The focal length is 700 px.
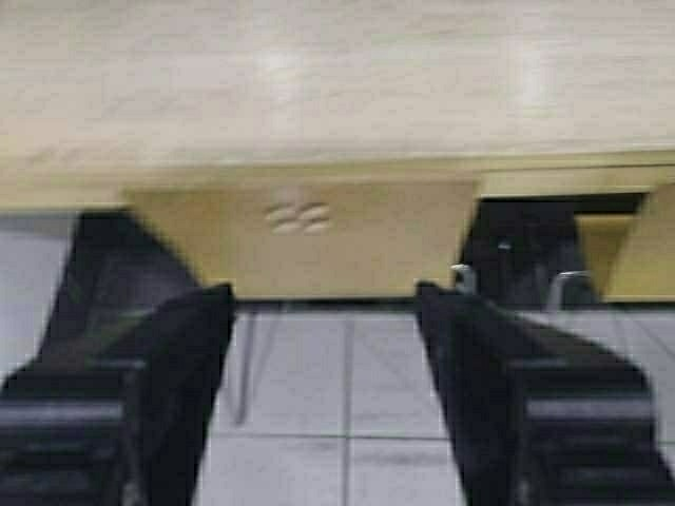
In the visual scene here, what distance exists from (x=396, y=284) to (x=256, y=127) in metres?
0.28

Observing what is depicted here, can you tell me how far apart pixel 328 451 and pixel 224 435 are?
214 mm

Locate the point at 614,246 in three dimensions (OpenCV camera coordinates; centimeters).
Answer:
(41.8, -4.4, 106.3)

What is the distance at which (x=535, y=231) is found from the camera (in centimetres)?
157.6

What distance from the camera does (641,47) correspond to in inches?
34.76

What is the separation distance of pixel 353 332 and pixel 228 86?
0.69 metres

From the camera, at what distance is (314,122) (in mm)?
886

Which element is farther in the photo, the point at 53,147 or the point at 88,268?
the point at 88,268

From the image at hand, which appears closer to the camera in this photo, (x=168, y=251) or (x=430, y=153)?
(x=430, y=153)

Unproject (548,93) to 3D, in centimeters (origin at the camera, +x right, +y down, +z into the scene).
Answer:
(25.7, -22.3, 85.7)

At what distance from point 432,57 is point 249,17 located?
0.930 feet

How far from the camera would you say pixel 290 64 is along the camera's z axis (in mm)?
947

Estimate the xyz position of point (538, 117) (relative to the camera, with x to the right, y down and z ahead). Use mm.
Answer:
(238, -189, 837)

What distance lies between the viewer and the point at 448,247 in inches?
33.33

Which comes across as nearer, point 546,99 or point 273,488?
point 546,99

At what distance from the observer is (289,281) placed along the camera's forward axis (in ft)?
3.30

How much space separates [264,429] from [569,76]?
0.88m

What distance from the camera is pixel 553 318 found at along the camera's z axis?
145.2cm

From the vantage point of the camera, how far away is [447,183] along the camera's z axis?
71.5 centimetres

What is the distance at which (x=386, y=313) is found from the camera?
4.936 feet

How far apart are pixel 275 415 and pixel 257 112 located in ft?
2.31
